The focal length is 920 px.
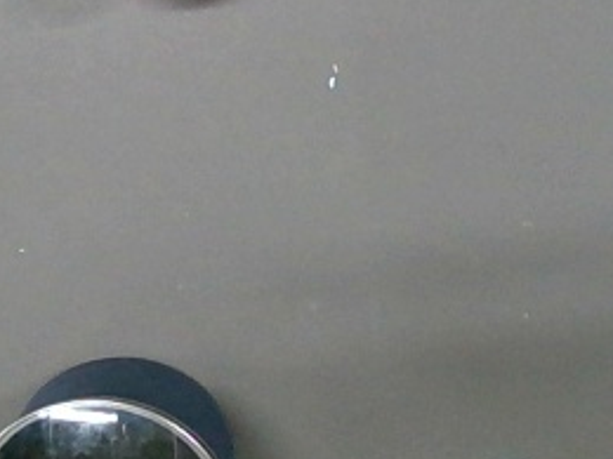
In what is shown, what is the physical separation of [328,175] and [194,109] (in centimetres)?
10.0

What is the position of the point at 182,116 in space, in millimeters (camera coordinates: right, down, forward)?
(-82, -75, 602)

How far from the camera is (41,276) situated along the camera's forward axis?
2.051 feet

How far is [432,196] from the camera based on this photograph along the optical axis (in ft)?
2.030

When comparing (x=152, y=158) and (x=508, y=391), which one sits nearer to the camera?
(x=152, y=158)

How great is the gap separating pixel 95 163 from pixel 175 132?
0.058 m

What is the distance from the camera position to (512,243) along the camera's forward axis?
62.8 cm

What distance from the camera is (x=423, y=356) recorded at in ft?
2.115

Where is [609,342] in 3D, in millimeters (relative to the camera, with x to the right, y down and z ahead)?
(210, 78, 645)

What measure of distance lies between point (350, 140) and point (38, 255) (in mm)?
226

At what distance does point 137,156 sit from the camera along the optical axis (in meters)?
0.607

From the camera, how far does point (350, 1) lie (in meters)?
0.588

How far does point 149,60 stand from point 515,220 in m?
0.267

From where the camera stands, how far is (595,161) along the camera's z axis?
61.6 centimetres

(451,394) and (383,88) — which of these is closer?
(383,88)

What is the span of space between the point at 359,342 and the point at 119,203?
191mm

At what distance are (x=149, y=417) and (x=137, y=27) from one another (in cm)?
25.2

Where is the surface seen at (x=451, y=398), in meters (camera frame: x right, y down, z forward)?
(0.101, 0.119, 0.653)

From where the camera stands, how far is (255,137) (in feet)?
1.990

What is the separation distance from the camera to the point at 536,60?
0.599 meters
